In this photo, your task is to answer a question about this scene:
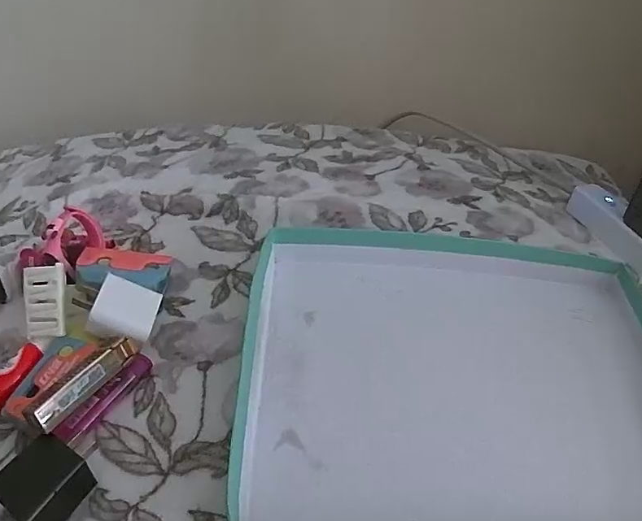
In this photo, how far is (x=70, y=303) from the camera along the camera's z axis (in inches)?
13.10

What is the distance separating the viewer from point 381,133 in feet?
1.915

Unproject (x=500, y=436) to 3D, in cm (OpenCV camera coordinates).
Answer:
(10.8, 9.9, 27.0)

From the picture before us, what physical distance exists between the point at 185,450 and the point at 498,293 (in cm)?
25.3

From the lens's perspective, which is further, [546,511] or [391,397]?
[391,397]

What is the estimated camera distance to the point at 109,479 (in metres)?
0.242

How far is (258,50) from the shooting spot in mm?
576

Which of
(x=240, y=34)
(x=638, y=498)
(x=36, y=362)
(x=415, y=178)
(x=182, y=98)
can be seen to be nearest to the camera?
(x=638, y=498)

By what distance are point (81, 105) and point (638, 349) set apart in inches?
26.94

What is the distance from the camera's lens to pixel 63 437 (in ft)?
0.808

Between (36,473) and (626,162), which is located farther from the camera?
(626,162)

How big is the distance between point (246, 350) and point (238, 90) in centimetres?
42.6

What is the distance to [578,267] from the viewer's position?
37.8 centimetres

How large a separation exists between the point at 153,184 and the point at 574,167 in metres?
0.486

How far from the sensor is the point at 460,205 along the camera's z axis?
469mm

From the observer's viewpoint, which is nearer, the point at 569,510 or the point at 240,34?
the point at 569,510

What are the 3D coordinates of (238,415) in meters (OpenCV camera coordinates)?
(-0.043, 0.079, 0.247)

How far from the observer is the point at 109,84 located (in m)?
0.595

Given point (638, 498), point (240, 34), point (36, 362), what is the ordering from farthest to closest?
1. point (240, 34)
2. point (36, 362)
3. point (638, 498)

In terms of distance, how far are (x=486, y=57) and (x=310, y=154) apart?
255 mm

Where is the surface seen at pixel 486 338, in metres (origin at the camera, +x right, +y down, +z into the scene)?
(0.114, 0.050, 0.332)

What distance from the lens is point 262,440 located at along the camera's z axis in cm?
26.4

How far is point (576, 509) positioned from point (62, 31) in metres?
0.730
